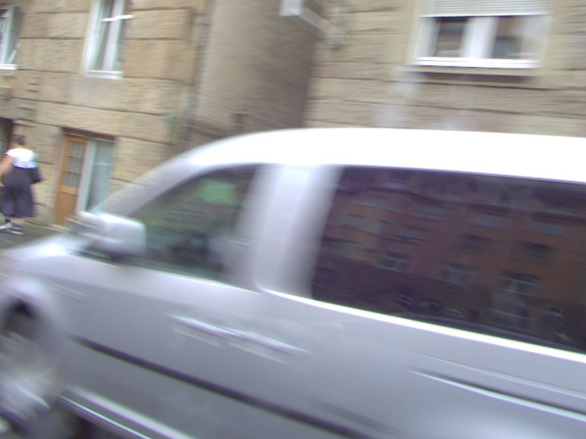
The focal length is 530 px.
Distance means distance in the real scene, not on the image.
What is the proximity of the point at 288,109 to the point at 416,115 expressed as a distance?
5630 mm

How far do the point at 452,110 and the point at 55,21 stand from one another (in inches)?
363

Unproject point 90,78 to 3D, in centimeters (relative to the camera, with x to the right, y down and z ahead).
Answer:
(-405, -277, 1121)

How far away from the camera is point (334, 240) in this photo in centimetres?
215

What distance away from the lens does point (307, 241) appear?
2281 millimetres

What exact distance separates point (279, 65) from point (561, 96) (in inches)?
273

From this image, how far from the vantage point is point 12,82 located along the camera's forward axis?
41.1ft

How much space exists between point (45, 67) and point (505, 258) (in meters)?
12.3

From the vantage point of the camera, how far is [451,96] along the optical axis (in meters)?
6.46

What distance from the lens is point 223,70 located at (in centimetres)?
1028

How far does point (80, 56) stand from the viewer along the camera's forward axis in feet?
37.0

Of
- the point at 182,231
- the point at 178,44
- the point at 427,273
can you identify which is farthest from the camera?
the point at 178,44

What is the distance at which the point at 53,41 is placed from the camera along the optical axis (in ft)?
38.6

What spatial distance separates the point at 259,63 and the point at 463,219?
9.83 m

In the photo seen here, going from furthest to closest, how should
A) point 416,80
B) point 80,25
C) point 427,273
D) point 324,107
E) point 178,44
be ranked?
point 80,25
point 178,44
point 324,107
point 416,80
point 427,273

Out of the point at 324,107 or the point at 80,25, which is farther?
the point at 80,25

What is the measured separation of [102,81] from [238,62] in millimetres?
2637

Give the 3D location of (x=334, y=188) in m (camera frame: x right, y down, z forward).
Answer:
(0.17, -0.12, 2.19)

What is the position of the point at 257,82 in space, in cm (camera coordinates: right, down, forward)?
(-72, -272, 1104)

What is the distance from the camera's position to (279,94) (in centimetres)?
1165

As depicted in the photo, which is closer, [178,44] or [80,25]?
[178,44]

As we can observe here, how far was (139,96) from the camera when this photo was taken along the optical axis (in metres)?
9.99

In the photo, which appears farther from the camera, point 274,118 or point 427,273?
point 274,118
